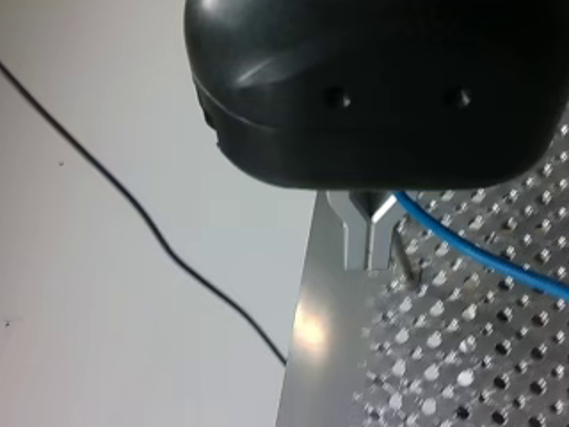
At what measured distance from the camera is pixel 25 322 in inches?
49.26

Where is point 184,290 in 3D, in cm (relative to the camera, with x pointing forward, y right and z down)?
(114.7, -20.9, 16.2)

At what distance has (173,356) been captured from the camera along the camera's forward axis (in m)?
1.110

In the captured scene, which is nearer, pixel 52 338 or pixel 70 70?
pixel 52 338

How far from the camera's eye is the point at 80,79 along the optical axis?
143.7 centimetres

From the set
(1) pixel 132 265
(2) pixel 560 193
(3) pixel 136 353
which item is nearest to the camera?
(2) pixel 560 193

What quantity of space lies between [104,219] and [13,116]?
1.474 ft

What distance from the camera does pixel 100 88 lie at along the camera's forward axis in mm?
1408

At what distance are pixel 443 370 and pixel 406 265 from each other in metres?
0.067

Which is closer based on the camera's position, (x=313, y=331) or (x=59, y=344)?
(x=313, y=331)

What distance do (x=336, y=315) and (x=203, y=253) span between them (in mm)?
806

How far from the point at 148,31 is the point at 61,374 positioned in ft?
2.780

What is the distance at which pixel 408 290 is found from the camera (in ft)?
1.125

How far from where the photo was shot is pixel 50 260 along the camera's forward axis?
4.253 ft

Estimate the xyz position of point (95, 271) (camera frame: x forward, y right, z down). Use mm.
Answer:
(1252, -423, 131)

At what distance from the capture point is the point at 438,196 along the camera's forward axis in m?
0.360

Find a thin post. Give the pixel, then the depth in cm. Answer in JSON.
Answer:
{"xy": [406, 262], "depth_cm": 31.7}

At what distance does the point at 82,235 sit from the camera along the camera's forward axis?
1.298 metres
